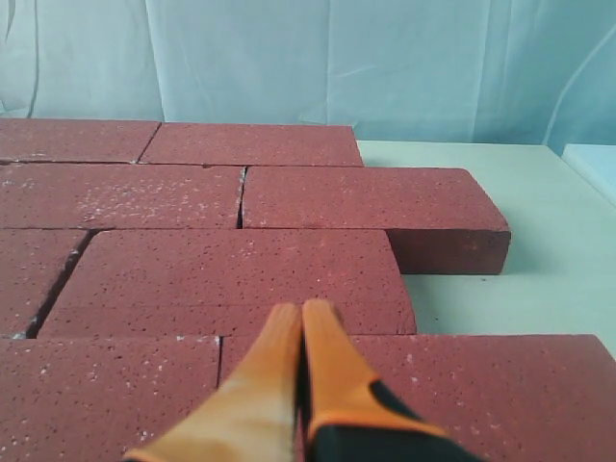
Q1. Before grasping the speckled brick at (43, 196), should you move the gripper right?
A1. nope

Q2. How far forward, along the gripper's axis, is the speckled brick at (43, 196) from the tips of the jaws?
A2. about 30.7 cm

